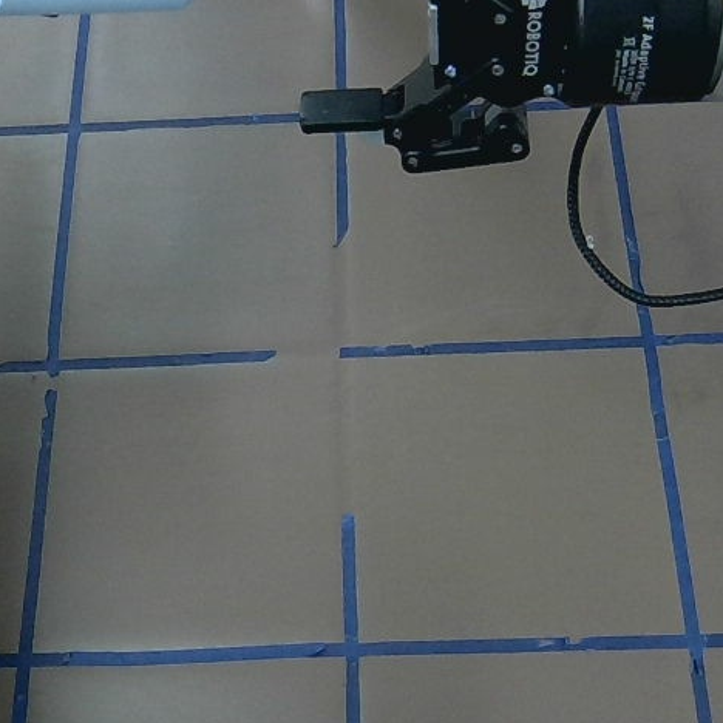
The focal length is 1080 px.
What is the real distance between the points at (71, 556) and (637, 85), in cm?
57.0
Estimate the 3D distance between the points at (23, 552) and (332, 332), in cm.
30.0
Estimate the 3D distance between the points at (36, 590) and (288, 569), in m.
0.191
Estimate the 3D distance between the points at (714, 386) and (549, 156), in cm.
24.7
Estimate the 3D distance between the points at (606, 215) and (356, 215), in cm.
21.5
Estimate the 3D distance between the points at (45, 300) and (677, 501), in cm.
53.8
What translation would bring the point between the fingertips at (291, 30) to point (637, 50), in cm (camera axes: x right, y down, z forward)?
13.5, 2.1, -4.3
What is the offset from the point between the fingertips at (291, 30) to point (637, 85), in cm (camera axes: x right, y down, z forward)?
13.9, 3.1, -2.9
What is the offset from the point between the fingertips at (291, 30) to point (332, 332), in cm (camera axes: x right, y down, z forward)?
2.2, 11.5, 43.3
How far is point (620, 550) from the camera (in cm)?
80.3
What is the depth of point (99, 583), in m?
0.817
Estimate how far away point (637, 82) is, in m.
0.431
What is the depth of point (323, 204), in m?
0.944
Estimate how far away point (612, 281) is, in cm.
89.8
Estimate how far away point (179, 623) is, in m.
0.798
